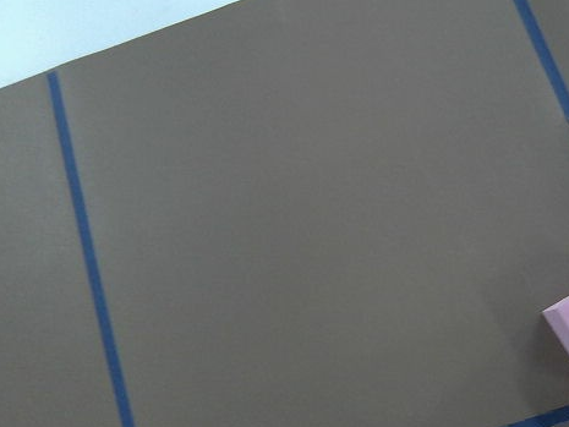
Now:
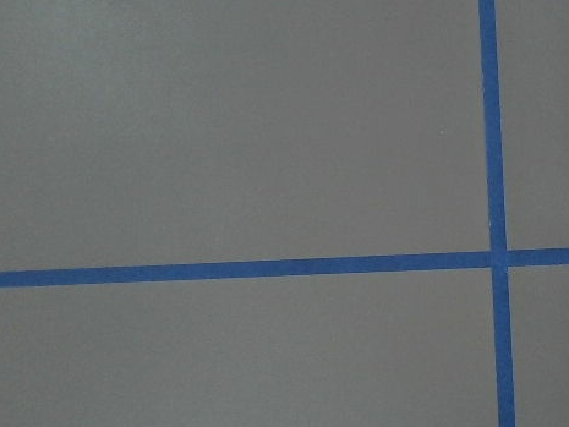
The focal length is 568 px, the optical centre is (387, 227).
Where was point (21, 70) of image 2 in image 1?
out of view
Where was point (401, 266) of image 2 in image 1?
out of view
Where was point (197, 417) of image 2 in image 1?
out of view
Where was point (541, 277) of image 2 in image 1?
out of view
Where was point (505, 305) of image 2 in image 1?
out of view
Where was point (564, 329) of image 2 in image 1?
out of view
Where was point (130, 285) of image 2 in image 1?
out of view
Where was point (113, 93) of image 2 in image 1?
out of view
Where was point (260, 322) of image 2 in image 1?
out of view
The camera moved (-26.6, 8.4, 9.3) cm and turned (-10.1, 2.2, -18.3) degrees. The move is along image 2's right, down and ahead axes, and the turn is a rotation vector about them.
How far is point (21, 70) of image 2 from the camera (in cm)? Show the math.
In image 1: out of view, so can't triangulate
Depth by eye ≈ 36.6 cm
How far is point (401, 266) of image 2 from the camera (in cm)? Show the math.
In image 1: out of view, so can't triangulate
Depth by eye ≈ 34.7 cm
